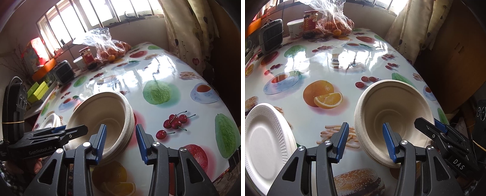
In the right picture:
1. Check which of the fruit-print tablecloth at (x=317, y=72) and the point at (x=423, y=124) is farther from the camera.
the fruit-print tablecloth at (x=317, y=72)
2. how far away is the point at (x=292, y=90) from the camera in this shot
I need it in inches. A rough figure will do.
6 in
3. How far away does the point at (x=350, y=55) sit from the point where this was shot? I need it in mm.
264 mm
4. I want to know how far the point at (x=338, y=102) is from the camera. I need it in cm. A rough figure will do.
17 cm
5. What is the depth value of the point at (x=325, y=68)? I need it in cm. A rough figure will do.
20 cm
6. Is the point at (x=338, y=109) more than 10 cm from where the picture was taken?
yes
